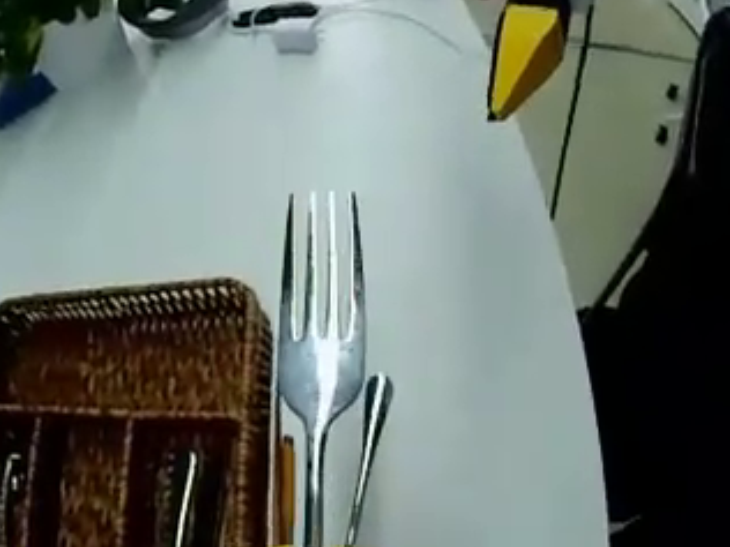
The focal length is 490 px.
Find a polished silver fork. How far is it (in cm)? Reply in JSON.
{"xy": [322, 342], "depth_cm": 13.5}
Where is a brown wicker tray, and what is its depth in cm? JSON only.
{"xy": [100, 384], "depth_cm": 36.8}
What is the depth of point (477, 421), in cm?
32.3
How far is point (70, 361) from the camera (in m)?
0.381
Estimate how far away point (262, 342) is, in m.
0.336
